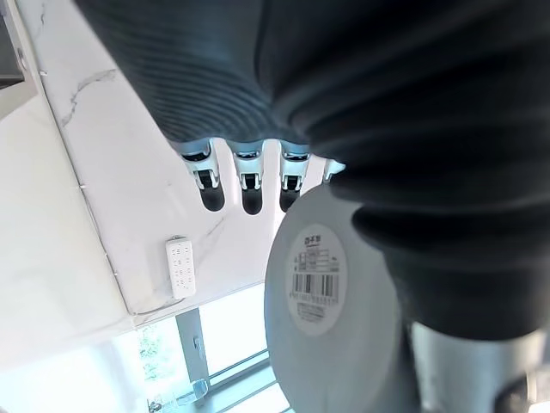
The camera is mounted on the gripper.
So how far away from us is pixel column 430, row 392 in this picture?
The camera is 68 millimeters from pixel column 430, row 392.
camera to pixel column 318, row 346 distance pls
Close to 104 millimeters.
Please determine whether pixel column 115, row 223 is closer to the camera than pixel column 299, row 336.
No.
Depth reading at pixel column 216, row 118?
90 millimeters from the camera.
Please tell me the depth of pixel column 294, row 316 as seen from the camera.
About 116 millimeters from the camera.
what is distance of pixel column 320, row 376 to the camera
Depth: 101 millimeters.
